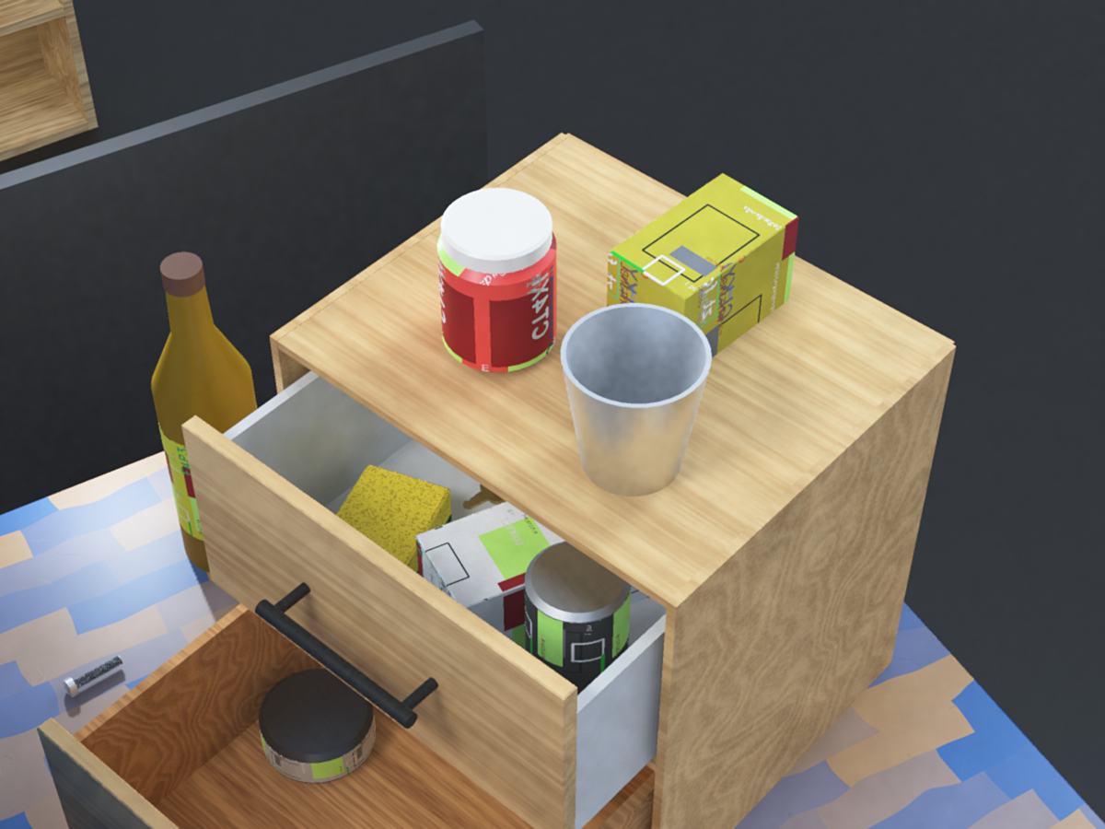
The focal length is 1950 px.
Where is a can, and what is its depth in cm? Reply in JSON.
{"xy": [316, 727], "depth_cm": 142.9}
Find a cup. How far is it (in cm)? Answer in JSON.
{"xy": [633, 373], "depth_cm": 120.5}
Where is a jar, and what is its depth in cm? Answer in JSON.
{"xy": [497, 280], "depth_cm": 120.3}
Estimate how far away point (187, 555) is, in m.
1.60
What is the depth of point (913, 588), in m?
2.61
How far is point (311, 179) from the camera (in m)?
1.93
